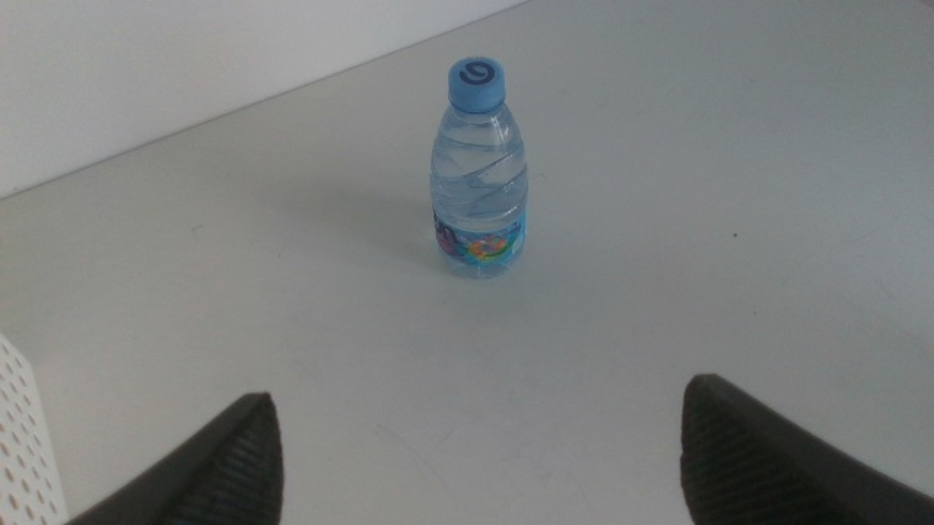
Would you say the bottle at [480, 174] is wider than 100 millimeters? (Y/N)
N
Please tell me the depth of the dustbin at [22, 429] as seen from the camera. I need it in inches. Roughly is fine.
15
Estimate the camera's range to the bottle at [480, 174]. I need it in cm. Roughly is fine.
40
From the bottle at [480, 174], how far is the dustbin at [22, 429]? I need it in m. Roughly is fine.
0.31
